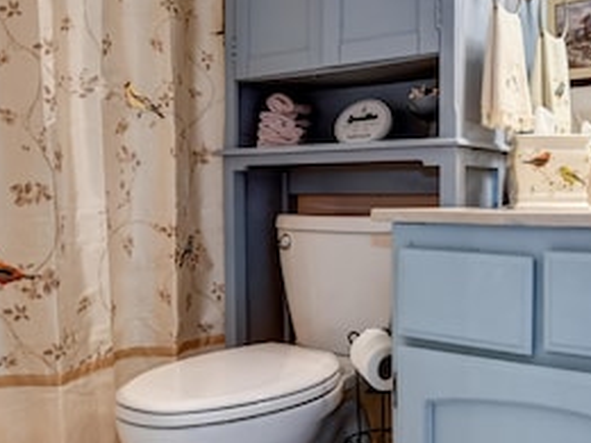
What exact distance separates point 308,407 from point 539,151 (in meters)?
0.71

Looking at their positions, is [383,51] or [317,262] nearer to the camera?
[383,51]

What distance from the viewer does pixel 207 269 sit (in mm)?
1853

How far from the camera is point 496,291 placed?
1008 mm

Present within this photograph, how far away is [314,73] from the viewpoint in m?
1.64

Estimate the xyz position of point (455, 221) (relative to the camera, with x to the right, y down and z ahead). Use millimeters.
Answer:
(280, -1, 1076)

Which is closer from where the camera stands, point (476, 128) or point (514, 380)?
point (514, 380)

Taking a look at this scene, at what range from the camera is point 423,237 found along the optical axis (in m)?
1.13

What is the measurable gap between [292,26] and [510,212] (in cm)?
89

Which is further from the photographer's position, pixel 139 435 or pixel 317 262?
pixel 317 262

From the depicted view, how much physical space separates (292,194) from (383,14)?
70 centimetres

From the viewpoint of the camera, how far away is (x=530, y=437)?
986 millimetres

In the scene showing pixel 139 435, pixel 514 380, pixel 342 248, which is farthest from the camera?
pixel 342 248

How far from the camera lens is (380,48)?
145cm

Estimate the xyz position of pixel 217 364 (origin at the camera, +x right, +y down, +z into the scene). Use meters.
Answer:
(-0.16, 0.32, 1.54)

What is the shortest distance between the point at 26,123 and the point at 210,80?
52 centimetres

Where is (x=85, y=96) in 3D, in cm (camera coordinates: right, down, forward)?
(-47, -29, 156)

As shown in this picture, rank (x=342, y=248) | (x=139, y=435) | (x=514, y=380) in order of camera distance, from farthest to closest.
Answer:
(x=342, y=248) → (x=139, y=435) → (x=514, y=380)

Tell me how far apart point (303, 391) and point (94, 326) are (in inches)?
21.4

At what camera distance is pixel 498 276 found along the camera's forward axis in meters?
1.00

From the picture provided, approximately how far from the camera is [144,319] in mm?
1724

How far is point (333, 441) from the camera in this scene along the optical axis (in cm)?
168

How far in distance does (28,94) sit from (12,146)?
0.12m
